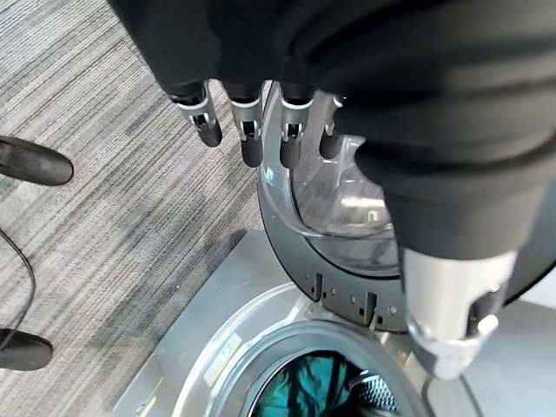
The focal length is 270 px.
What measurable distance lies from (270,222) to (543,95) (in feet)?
1.39

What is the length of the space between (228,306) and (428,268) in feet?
1.67

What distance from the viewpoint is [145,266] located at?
582 millimetres

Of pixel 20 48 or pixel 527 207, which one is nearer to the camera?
pixel 527 207

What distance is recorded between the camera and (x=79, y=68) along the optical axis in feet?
1.57

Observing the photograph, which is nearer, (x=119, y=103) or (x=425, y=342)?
(x=425, y=342)

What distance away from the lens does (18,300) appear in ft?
1.53

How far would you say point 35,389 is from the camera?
496 mm

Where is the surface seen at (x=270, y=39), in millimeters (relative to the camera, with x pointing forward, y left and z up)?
(62, 3, 42)

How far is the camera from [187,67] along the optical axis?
0.267 feet

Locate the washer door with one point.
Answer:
[339, 218]

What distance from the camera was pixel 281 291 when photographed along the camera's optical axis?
0.48 meters

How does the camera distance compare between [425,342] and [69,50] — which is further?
[69,50]

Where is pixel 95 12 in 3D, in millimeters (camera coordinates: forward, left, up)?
(479, 334, 378)

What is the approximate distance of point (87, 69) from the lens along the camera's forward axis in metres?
0.48

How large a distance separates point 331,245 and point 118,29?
0.56 m

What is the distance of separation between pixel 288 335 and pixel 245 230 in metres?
0.33

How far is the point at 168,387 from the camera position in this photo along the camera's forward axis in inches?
18.99
